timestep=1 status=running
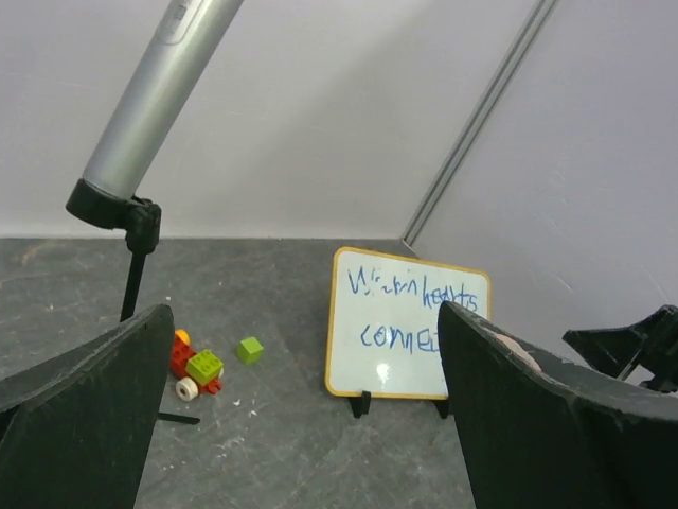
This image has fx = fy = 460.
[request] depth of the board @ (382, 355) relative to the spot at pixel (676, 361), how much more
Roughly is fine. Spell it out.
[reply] Two hundred ten millimetres.
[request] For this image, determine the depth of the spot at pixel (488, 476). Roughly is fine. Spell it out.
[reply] One hundred ten millimetres.
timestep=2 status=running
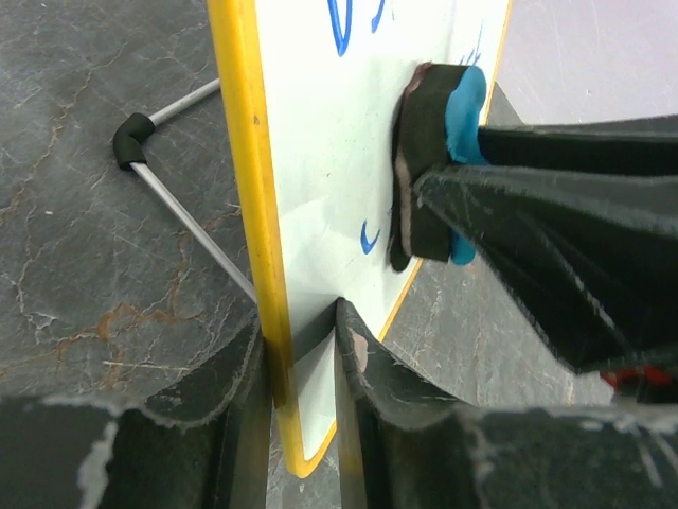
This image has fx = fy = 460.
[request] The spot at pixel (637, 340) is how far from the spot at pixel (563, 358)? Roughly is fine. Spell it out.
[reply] Twenty-three millimetres.
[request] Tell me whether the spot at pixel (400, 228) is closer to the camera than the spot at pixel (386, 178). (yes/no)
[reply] No.
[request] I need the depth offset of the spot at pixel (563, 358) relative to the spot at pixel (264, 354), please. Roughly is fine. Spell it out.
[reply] Forty-six millimetres.
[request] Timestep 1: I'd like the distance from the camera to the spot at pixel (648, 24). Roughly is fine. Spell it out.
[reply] Seven hundred ninety-one millimetres.
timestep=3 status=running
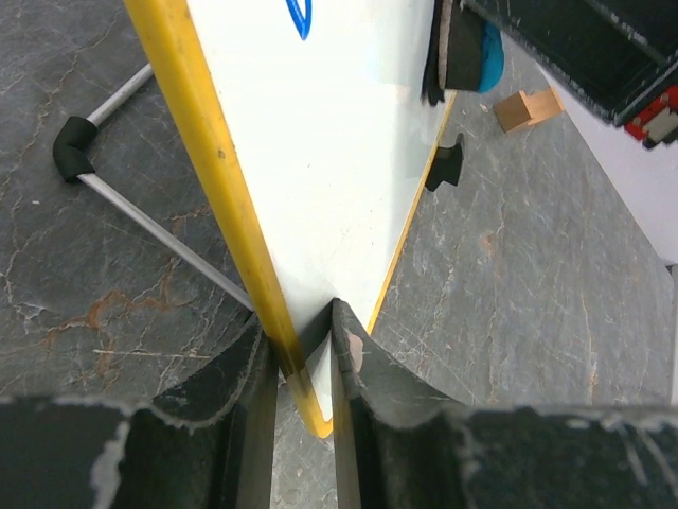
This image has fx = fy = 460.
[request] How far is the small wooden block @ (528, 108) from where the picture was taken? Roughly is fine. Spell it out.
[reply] Three hundred eighty-seven millimetres.
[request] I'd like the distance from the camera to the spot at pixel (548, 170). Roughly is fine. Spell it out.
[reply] Four hundred thirty millimetres.
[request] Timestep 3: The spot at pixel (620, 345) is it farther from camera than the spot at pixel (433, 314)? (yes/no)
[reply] Yes.
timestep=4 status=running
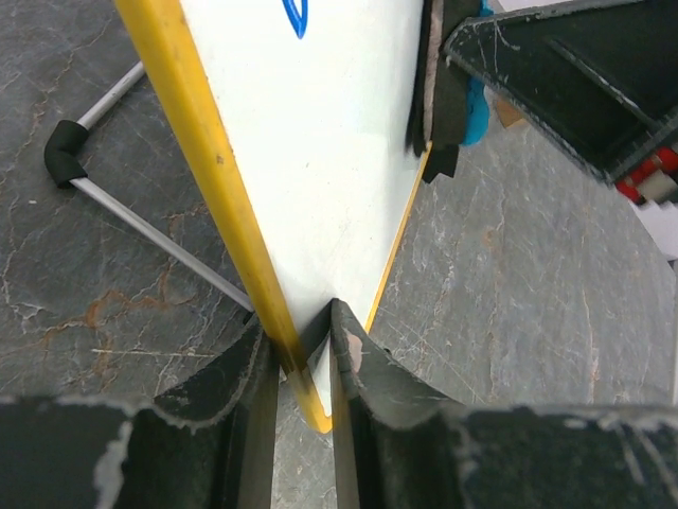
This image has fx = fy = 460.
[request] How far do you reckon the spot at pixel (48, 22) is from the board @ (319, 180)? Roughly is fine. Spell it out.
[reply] One hundred fifty-one millimetres.
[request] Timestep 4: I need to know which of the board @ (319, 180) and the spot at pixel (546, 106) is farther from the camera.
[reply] The spot at pixel (546, 106).
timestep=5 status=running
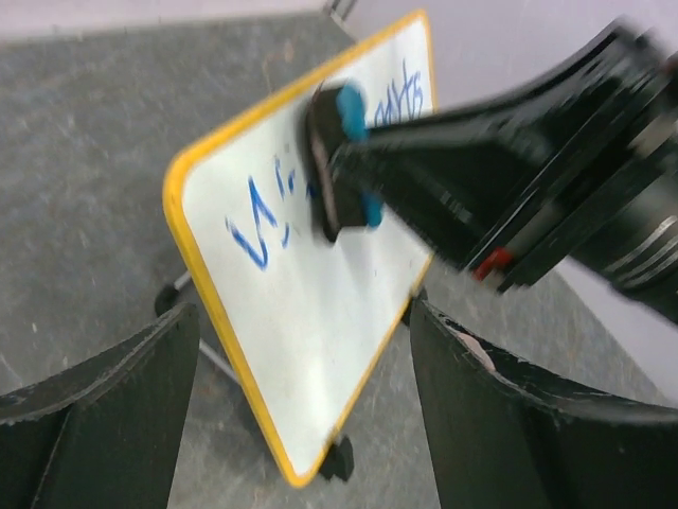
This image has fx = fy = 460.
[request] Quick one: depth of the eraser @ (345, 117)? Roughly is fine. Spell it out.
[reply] Two hundred eleven millimetres.
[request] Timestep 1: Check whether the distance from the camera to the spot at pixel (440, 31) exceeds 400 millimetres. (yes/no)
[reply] Yes.
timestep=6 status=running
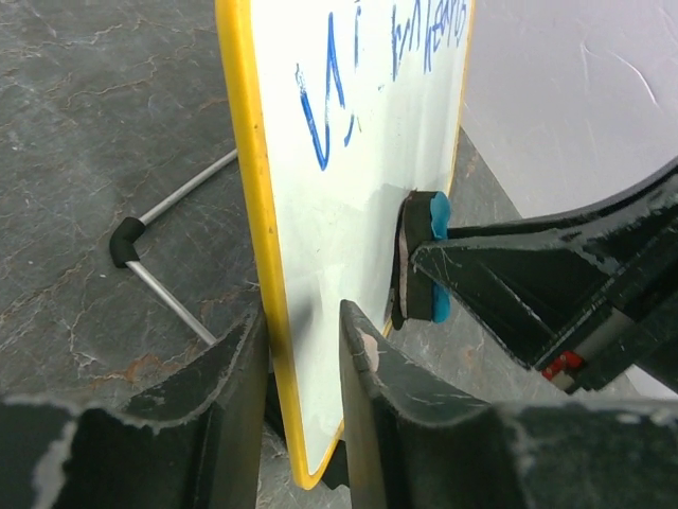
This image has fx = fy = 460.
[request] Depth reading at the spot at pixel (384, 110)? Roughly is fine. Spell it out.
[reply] One hundred eighty-four millimetres.
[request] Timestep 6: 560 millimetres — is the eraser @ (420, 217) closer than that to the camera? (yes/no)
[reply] Yes.
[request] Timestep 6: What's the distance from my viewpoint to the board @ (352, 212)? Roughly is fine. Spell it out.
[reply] One hundred seventy millimetres.
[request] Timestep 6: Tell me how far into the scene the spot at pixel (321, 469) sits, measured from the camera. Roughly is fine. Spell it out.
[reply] One hundred ninety-one millimetres.
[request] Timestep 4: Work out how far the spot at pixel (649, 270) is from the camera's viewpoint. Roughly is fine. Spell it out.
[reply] Five hundred twelve millimetres.
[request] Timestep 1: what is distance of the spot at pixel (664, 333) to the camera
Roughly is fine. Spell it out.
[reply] Four hundred fifty-seven millimetres.
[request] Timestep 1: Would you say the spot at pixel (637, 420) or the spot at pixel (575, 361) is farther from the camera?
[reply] The spot at pixel (575, 361).
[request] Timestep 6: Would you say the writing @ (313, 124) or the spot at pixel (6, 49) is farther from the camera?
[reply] The spot at pixel (6, 49).
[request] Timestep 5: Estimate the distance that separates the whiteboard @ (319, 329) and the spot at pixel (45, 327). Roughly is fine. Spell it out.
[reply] One hundred sixty-three millimetres.
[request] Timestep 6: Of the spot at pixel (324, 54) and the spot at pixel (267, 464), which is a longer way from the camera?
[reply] The spot at pixel (267, 464).
